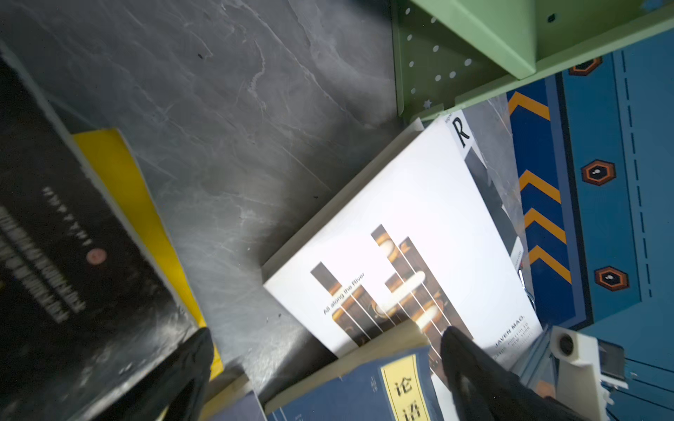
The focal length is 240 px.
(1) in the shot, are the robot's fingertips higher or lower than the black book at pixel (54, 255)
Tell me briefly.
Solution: The robot's fingertips are lower in the shot.
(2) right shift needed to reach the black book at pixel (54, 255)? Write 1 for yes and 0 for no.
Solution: 0
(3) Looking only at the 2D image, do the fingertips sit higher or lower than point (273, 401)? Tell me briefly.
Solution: In the 2D image, the fingertips appear higher than point (273, 401).
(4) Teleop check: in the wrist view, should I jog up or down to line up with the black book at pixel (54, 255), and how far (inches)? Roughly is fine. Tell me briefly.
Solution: 1 inch up in the wrist view.
